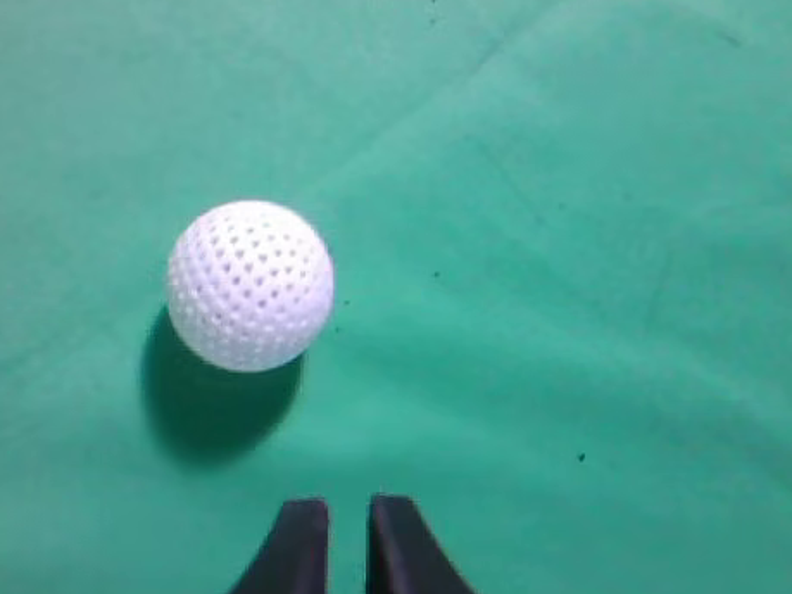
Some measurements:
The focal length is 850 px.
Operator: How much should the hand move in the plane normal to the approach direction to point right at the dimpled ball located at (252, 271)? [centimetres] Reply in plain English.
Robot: The in-plane displacement from the gripper axis to the dimpled ball located at (252, 271) amounts to 2.0 cm to the left and 2.3 cm up.
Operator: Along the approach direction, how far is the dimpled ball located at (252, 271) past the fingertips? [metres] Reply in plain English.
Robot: The forward distance from the fingertips along the tool axis to the dimpled ball located at (252, 271) is 0.068 m.
